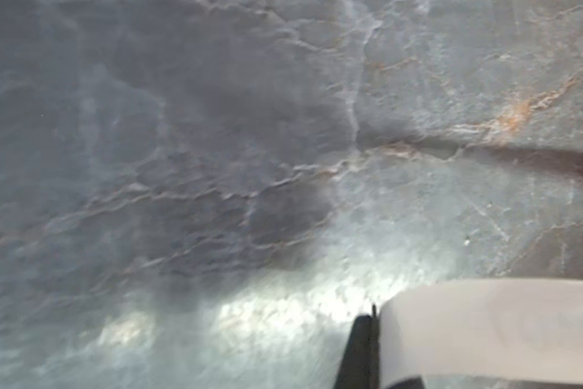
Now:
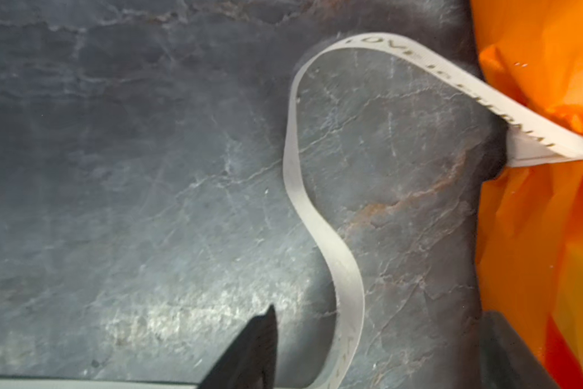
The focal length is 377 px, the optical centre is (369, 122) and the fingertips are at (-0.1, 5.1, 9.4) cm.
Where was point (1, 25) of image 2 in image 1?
[177, 199]
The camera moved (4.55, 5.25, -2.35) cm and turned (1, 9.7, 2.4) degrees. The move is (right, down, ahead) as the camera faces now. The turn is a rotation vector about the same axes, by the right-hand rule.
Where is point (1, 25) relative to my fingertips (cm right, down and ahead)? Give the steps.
In image 1: (177, 199)
Lens distortion: small
Without the rotation = (177, 199) rotated by (-1, -9.7, -2.4) degrees = (91, 225)
Parallax in y = 225 - 25 = 200 px
Pixels from centre = 225 - 122 = 103 px
Depth = (focal length * move down - pixels from centre * move ahead) / parallax = (377 * 5.25 - 103 * (-2.35)) / 200 = (1979.25 - (-242.05)) / 200 = 2221.3 / 200 = 11.1 cm
Right of the camera ~ -10.9 cm
Down from the camera ~ -2.7 cm
From the fingertips = (right, down, depth) - fingertips = (-10.9, -2.7, 11.1) - (-0.1, 5.1, 9.4) = (-10.8, -7.8, 1.7) cm
Would closing now pinch that exact spot? no
